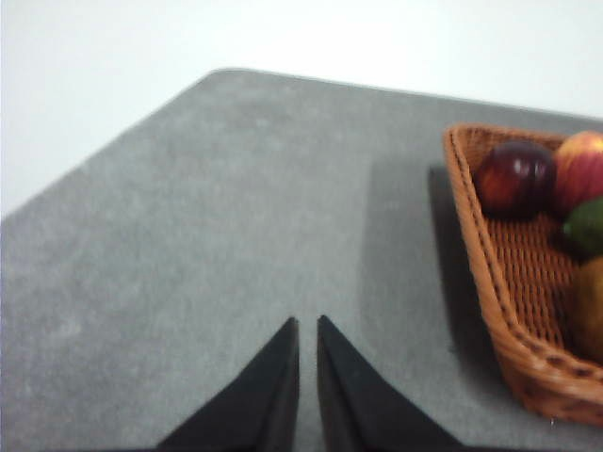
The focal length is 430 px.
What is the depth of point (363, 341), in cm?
26.3
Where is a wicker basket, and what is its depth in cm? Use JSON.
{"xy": [522, 275], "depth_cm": 31.3}
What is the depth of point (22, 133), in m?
0.812
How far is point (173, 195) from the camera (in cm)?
38.1
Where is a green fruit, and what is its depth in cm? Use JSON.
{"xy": [582, 228], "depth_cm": 31.4}
